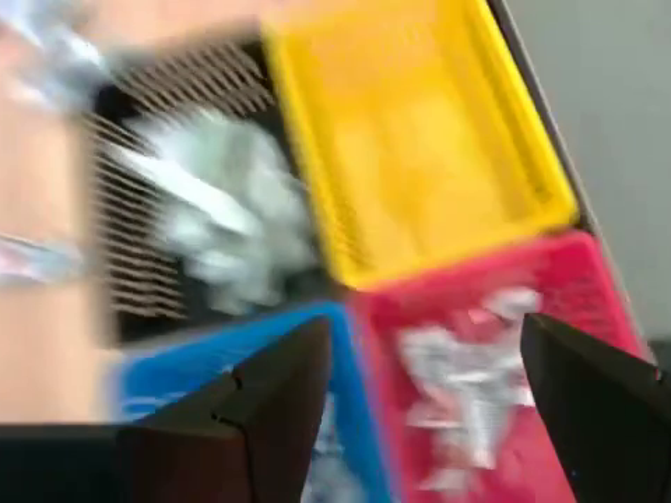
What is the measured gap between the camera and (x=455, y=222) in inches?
10.23

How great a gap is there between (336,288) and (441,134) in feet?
0.403

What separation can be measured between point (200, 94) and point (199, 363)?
6.32 inches

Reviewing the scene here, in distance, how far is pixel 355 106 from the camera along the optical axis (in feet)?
0.950

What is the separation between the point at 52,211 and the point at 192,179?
11.8 cm

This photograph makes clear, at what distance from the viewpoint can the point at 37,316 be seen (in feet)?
0.961

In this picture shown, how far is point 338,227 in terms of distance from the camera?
8.57 inches

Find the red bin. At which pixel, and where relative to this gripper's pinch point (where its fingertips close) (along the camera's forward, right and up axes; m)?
(492,348), offset (0.121, 0.061, -0.032)

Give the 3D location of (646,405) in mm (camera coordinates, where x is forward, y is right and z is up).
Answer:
(59, 44, -22)

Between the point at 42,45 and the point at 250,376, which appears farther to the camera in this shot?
the point at 42,45

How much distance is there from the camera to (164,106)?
28.3 cm

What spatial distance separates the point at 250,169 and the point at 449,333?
0.483 ft

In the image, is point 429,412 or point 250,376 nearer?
point 250,376

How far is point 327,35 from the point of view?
0.257 metres

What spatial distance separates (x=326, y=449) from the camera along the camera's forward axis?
0.728ft

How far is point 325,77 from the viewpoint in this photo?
0.278 m

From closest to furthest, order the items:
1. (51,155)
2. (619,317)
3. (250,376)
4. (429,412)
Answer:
1. (250,376)
2. (619,317)
3. (429,412)
4. (51,155)

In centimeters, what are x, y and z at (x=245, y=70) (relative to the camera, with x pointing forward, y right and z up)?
(27.3, -5.2, 10.7)
